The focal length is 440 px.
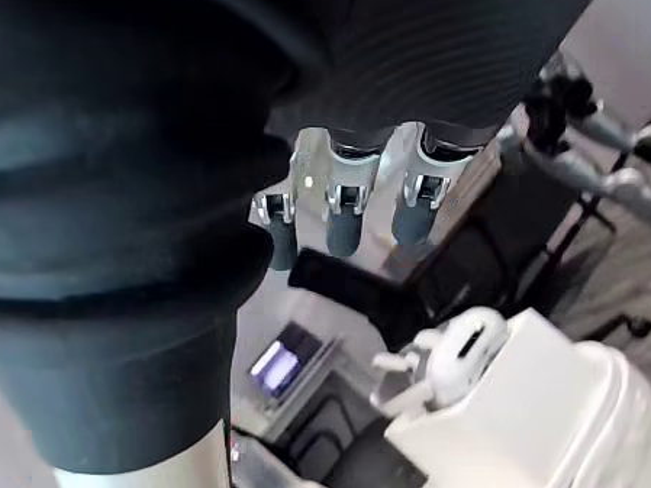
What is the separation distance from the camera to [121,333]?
2.22 inches

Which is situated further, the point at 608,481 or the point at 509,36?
the point at 608,481

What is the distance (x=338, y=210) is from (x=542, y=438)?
0.539 m

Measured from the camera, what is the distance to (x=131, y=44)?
49mm

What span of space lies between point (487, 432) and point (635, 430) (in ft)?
0.696

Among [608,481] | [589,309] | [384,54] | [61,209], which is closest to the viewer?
[61,209]

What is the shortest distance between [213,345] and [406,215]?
112mm

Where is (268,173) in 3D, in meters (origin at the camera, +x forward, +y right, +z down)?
(0.070, -0.009, -0.011)

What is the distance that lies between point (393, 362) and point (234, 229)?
672 mm

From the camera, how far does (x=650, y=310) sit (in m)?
1.377

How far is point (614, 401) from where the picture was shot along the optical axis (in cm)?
60.0

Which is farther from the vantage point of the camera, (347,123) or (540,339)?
(540,339)

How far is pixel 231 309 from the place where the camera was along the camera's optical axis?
2.60 inches

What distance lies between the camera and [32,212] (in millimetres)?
52

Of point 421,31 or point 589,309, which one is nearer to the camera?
point 421,31

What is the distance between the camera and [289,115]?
0.082m

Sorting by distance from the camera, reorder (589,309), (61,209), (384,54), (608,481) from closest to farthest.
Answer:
(61,209), (384,54), (608,481), (589,309)

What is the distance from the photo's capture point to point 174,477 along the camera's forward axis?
73 mm

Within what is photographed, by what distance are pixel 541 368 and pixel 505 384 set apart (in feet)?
0.211

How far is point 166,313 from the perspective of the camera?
0.058 m

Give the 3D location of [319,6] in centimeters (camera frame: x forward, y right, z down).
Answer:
(6.5, -0.1, -3.3)

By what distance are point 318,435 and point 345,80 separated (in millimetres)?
1165

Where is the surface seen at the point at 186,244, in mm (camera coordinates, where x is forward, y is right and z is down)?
(60, -19, 0)
